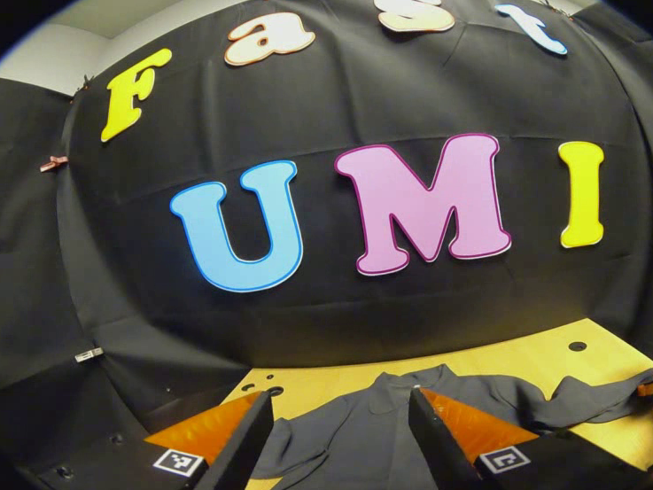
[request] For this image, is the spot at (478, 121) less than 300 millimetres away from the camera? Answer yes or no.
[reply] No
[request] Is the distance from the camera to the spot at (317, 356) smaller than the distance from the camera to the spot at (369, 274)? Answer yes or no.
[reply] No
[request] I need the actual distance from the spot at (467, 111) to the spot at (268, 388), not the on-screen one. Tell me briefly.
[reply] About 914 millimetres.
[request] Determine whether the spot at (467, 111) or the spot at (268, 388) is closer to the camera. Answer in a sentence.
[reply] It's the spot at (467, 111).
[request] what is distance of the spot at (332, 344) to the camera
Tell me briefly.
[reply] Around 686 millimetres.
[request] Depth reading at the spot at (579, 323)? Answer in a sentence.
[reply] I'd estimate 544 millimetres.
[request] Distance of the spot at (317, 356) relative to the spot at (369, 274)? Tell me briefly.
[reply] Looks like 313 millimetres.
